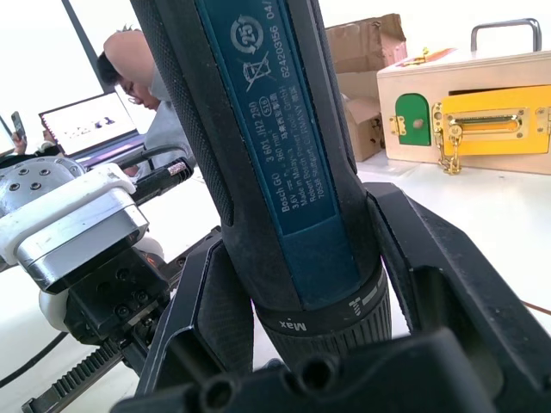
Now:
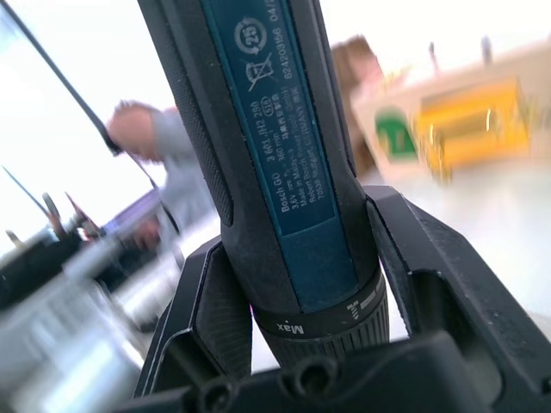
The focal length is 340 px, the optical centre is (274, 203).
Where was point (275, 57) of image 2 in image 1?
moved
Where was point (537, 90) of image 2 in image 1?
out of view
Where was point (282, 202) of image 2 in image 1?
moved
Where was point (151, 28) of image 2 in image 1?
on the gripper
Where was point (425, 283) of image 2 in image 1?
on the gripper
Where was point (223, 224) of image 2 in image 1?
on the gripper
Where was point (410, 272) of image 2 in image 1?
on the gripper
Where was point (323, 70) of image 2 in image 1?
on the gripper
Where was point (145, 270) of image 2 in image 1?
hidden
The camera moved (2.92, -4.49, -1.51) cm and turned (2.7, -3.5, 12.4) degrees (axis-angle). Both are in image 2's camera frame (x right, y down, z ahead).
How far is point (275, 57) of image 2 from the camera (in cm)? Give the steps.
Same point in image 1: it moved, so can't triangulate
Depth by eye ≈ 5.8 cm
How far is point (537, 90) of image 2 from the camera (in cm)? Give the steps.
Same point in image 1: out of view, so can't triangulate
Depth by eye ≈ 30.3 cm
